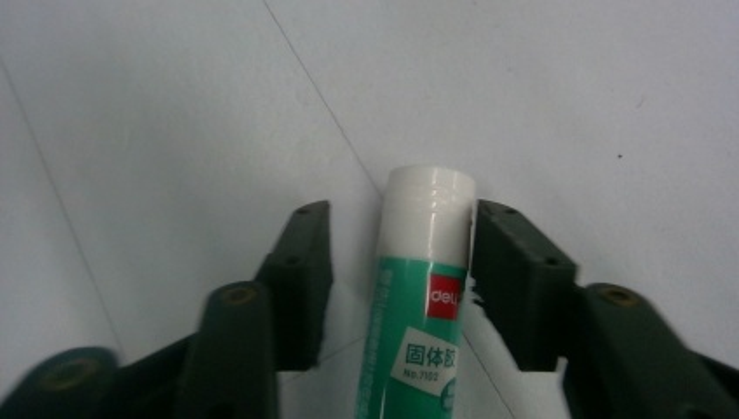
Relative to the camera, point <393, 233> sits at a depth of 0.100 metres.
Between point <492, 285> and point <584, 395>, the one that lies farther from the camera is point <492, 285>.
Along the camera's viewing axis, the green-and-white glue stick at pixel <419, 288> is 0.093 metres out.
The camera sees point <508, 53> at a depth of 0.134 metres.
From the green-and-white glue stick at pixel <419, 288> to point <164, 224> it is 0.083 metres.
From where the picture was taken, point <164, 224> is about 0.120 metres away.
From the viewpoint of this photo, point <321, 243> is 0.086 metres away.
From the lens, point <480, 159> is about 0.126 metres away.
